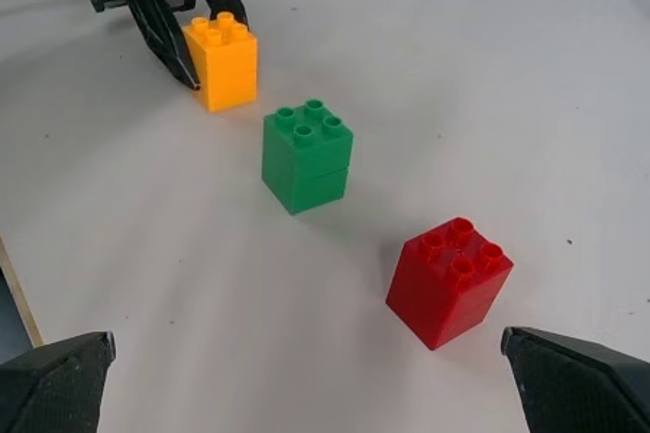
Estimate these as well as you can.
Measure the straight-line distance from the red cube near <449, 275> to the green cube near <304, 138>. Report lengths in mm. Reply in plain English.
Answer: Straight line: 91 mm.
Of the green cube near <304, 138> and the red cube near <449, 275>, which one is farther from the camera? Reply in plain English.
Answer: The green cube is further away.
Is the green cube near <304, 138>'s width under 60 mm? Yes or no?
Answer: Yes.
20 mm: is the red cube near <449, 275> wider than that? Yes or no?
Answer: Yes.
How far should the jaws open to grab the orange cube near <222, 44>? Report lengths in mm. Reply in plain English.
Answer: 34 mm wide.
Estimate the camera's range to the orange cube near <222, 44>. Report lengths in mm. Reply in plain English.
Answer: I'd estimate 306 mm.
